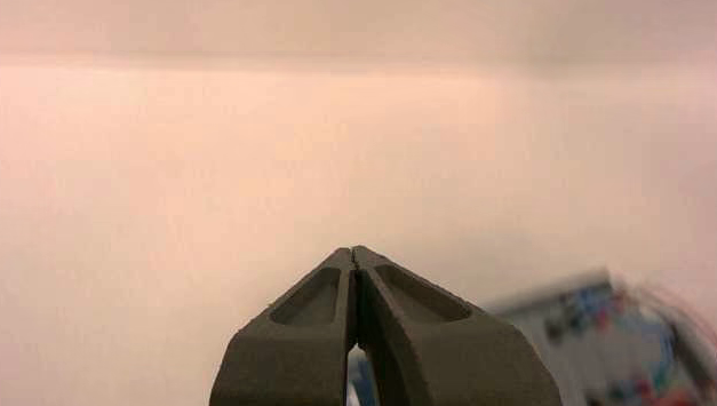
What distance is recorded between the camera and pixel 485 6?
53.4 centimetres

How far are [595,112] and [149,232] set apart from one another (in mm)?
514

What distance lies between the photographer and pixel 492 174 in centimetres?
51.9

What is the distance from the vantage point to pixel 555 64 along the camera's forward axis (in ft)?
2.033

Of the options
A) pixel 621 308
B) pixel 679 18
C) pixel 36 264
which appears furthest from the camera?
pixel 679 18

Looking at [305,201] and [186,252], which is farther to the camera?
[305,201]

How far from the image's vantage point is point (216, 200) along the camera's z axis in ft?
1.446

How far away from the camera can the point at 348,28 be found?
0.528 m

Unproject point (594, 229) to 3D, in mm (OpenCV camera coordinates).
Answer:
(229, 25, 503)

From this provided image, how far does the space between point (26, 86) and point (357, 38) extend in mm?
347

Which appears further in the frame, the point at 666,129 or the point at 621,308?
the point at 666,129

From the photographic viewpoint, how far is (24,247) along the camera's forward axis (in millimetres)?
382

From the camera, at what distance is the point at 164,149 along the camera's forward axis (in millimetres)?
459

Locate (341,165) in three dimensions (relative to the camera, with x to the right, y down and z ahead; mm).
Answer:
(-18, -38, 489)

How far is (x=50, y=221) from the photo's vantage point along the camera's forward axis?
0.398m

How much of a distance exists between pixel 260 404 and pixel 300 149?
1.414 feet

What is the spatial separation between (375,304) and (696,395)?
0.412 metres

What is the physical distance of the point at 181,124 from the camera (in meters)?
0.479

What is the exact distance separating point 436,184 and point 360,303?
1.253ft

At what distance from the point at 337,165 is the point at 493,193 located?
0.516 ft

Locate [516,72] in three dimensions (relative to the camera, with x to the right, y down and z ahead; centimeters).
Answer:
(19.1, -16.0, 61.3)

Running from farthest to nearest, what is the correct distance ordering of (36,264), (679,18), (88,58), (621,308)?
(679,18)
(88,58)
(621,308)
(36,264)
